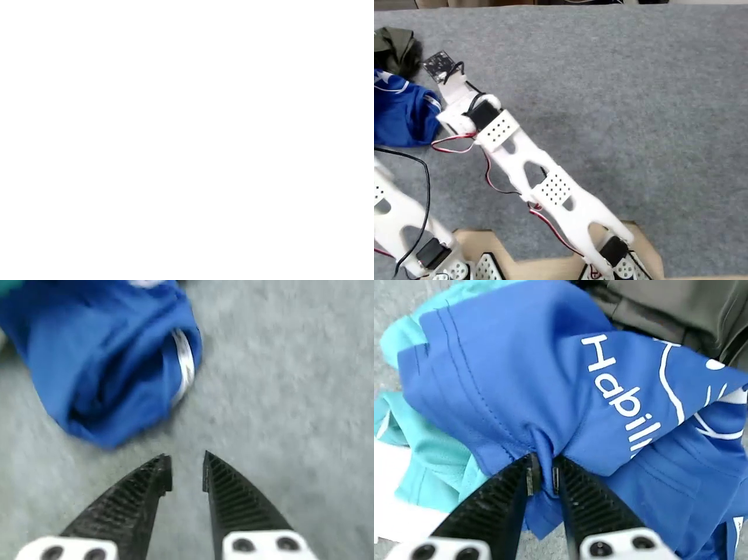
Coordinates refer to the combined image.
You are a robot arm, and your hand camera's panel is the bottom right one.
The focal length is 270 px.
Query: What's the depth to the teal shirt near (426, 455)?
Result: ~6.3 in
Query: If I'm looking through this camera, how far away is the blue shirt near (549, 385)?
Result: ~5.2 in
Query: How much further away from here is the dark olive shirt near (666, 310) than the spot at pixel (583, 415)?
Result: ~1.6 in
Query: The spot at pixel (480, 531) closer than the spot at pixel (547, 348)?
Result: yes
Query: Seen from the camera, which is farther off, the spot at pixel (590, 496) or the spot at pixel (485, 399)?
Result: the spot at pixel (485, 399)
